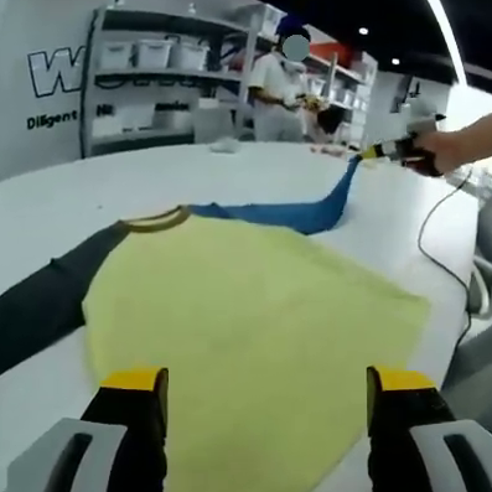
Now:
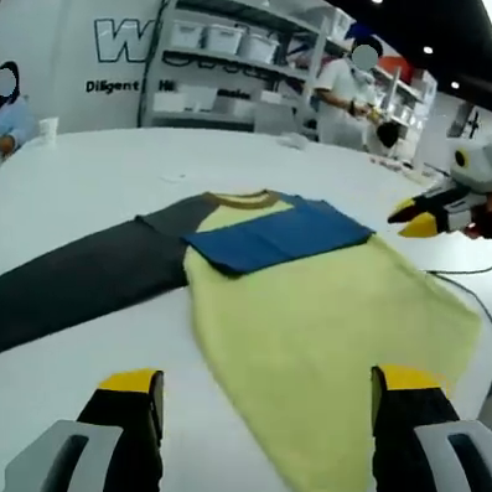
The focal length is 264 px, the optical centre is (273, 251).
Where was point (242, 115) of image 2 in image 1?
[182, 127]
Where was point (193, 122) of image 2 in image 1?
[131, 143]
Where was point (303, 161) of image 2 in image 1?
[234, 165]
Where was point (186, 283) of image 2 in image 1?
[84, 322]
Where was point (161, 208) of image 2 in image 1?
[74, 247]
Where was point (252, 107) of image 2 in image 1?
[190, 117]
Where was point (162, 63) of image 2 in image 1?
[97, 88]
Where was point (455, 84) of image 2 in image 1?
[395, 61]
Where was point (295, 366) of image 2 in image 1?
[185, 394]
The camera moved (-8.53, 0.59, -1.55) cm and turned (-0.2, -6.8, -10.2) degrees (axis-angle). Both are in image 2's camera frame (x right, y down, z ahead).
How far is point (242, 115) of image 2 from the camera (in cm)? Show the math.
Same point in image 1: (182, 127)
Lens distortion: too large to triangulate
Depth by eye ≈ 220.4 cm
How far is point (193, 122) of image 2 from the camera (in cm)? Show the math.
Same point in image 1: (131, 143)
Lens distortion: too large to triangulate
Depth by eye ≈ 224.5 cm
